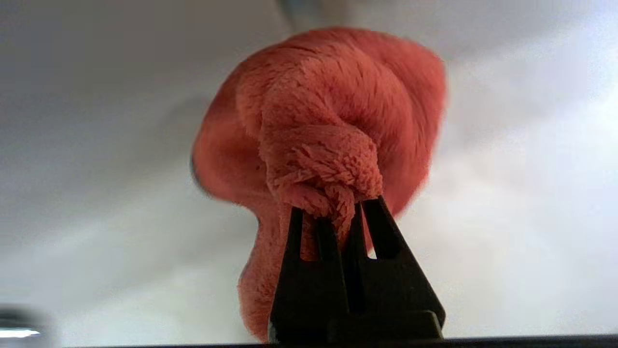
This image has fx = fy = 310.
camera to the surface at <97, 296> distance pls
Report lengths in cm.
The depth is 28.5 cm.

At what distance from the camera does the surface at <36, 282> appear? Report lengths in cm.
Its depth is about 27.8 cm.

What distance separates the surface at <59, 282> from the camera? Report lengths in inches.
Roughly 11.0 in from the viewpoint.

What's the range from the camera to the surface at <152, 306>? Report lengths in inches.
Close to 11.4 in.

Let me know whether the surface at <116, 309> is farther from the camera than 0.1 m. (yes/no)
Yes

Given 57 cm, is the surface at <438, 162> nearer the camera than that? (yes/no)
Yes

